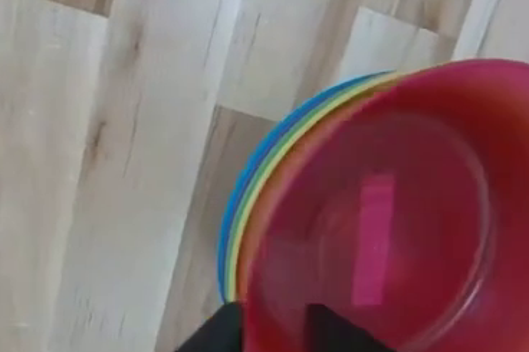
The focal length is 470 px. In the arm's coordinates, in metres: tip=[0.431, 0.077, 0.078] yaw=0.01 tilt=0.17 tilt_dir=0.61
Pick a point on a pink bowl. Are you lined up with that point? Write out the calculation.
Pink bowl: at (452, 227)
Going straight down, the gripper lands at: (234, 239)
Error right in the image: about 0.071 m
Error up in the image: about 0.011 m
Image right, in the arm's axes = (cos(yaw), sin(yaw)) = (cos(0.01), sin(0.01)) = (1.000, 0.010)
Image up, in the arm's axes = (-sin(yaw), cos(yaw)) = (-0.010, 1.000)
Move = error right * image right + error up * image up = 0.071 * (1.000, 0.010) + 0.011 * (-0.010, 1.000) = (0.071, 0.012) m
Target = tip + move = (0.431, 0.077) + (0.071, 0.012) = (0.502, 0.089) m
Length of the move = sqrt(0.071^2 + 0.012^2) = 0.072 m
Lined up (within 0.02 m)? 0.072 >= 0.02, so no
